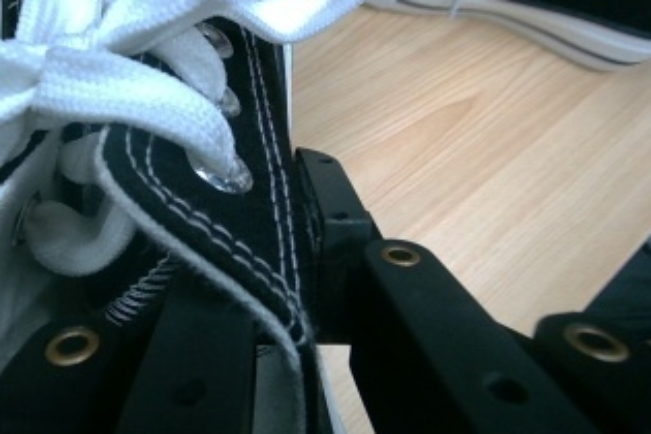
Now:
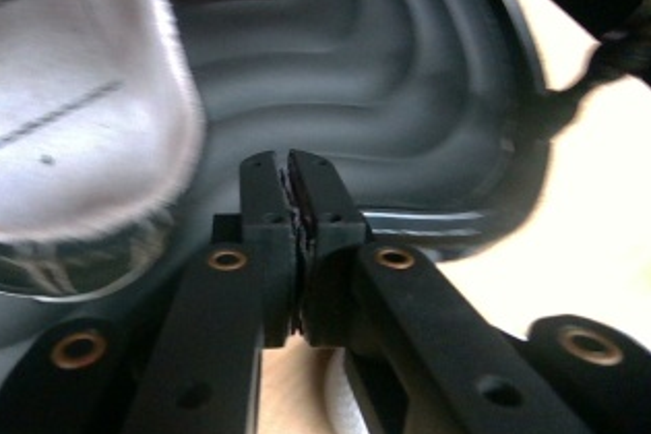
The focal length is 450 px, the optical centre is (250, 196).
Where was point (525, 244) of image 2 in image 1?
out of view
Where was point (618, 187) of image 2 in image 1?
out of view
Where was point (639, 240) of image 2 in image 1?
out of view
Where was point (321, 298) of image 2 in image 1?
on the gripper
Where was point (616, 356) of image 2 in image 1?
on the gripper
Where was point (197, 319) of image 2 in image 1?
on the gripper
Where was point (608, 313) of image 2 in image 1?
out of view
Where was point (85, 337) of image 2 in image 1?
on the gripper
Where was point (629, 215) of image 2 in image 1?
out of view
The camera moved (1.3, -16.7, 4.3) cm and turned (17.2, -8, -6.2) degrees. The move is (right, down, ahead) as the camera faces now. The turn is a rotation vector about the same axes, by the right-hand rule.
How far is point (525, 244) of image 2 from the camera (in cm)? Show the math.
Same point in image 1: out of view, so can't triangulate
Depth ≈ 28.2 cm
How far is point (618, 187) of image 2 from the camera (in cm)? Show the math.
Same point in image 1: out of view, so can't triangulate
Depth ≈ 31.5 cm
